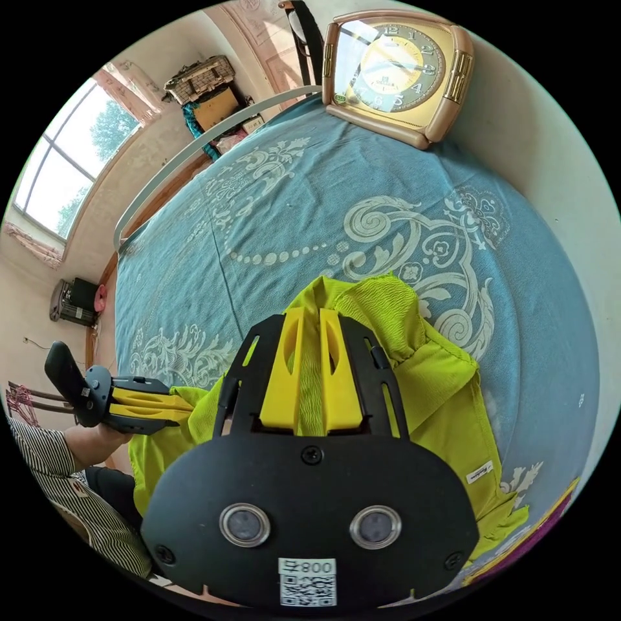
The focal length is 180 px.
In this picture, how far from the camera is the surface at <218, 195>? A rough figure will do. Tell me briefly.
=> Depth: 11 in.
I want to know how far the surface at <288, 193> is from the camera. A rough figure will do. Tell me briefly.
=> Somewhere near 9 in.
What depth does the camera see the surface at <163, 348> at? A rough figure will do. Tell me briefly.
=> Roughly 9 in.
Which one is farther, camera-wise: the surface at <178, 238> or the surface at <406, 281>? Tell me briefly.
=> The surface at <178, 238> is deeper.
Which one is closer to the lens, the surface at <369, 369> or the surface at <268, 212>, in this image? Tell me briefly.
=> Pretty sure it's the surface at <369, 369>.
